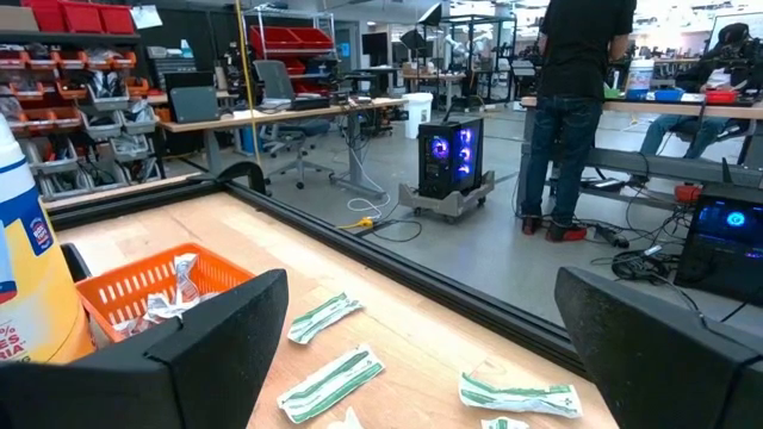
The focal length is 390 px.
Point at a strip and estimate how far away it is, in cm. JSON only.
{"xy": [351, 371], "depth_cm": 32.3}
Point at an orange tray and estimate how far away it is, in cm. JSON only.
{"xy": [115, 292], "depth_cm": 35.9}
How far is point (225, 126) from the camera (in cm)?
201.8
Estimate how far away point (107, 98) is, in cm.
183.9
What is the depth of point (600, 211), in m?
2.454
